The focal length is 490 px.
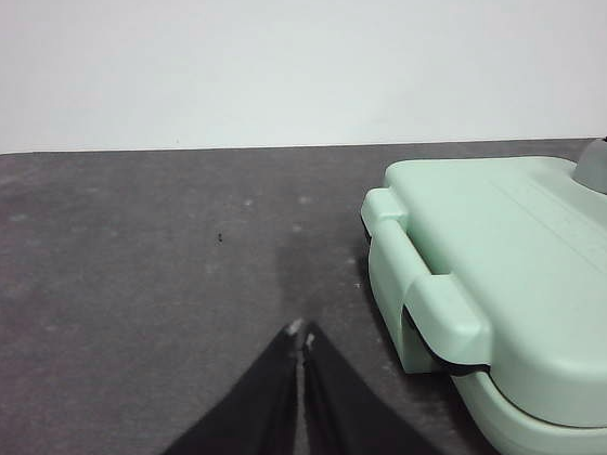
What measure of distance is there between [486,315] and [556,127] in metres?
0.645

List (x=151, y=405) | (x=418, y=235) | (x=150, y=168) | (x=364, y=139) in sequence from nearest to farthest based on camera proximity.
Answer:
(x=151, y=405)
(x=418, y=235)
(x=150, y=168)
(x=364, y=139)

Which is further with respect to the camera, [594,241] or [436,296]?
[594,241]

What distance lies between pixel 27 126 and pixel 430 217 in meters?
0.584

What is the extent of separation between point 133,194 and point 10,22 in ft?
0.921

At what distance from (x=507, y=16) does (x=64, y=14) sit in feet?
1.919

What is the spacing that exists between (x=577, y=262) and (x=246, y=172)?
42.8 centimetres

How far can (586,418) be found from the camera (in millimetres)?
205

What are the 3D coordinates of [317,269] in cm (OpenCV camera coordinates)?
(1.2, 3.6, 42.0)

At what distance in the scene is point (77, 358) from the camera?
0.318 meters

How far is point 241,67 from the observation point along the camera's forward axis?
0.667 m

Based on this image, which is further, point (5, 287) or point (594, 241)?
point (5, 287)

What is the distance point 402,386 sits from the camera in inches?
11.83

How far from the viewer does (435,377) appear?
0.307m

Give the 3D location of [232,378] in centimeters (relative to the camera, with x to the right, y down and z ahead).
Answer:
(-4.4, 9.3, 30.5)

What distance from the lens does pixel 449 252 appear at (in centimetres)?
28.1

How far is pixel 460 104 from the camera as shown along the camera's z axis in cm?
73.2

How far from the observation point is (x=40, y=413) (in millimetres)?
278

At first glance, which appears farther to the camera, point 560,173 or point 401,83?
point 401,83

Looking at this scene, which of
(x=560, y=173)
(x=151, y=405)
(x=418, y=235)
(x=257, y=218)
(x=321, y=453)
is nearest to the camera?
(x=321, y=453)

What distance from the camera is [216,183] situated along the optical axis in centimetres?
59.1

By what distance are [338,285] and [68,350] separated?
0.200 m

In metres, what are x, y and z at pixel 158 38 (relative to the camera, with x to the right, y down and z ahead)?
(-0.188, -0.246, 0.638)
